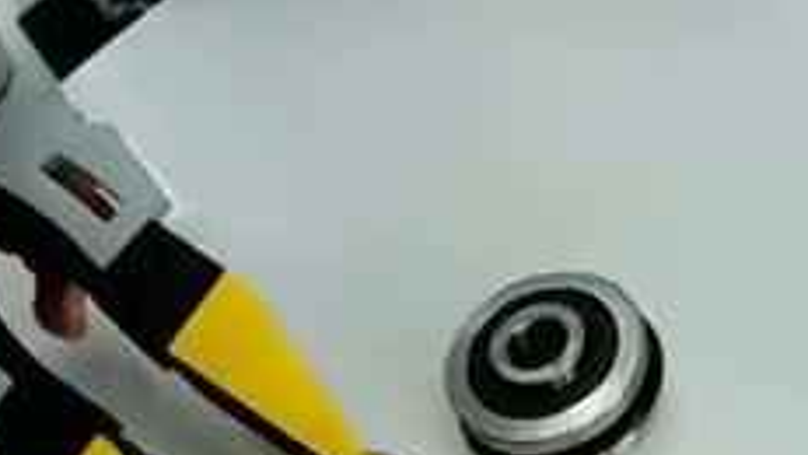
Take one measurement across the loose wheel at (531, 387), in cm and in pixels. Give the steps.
True size ≈ 4.3 cm
Endpoints: (461, 435), (642, 314)
Size in the image = √((642 − 461)² + (435 − 314)²) = 218 px
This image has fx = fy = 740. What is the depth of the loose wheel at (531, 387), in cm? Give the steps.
Depth = focal length × true size ÷ size in the image = 740 × 4.3 ÷ 218 = 14.6 cm
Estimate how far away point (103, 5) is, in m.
3.234
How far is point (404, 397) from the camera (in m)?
0.175
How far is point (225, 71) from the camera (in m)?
0.378
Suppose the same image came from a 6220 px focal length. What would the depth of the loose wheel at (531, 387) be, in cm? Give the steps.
Depth = focal length × true size ÷ size in the image = 6220 × 4.3 ÷ 218 = 122.7 cm
